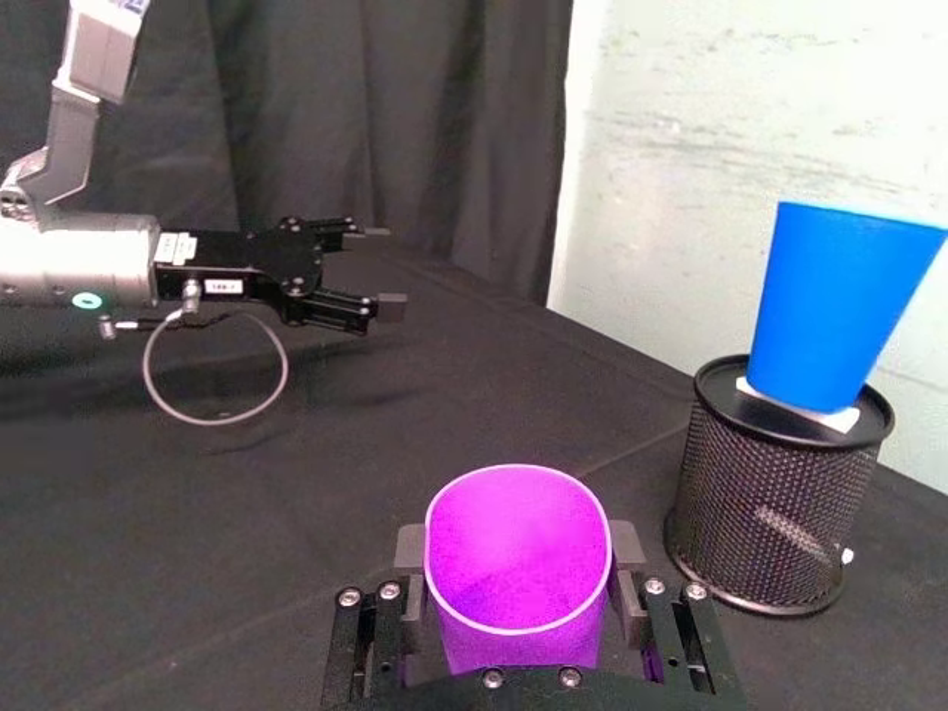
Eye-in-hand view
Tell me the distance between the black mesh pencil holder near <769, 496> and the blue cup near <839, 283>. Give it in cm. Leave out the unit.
9.3
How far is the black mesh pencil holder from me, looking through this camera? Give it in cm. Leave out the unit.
24.9
